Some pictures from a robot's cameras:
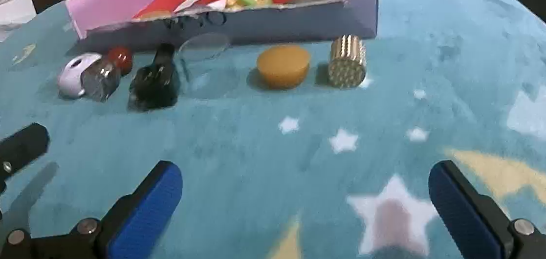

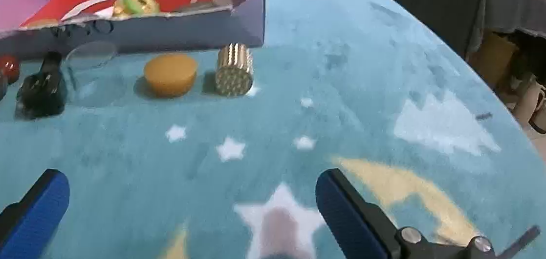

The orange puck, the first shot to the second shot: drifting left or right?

left

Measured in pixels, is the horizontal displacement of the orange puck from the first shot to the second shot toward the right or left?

left

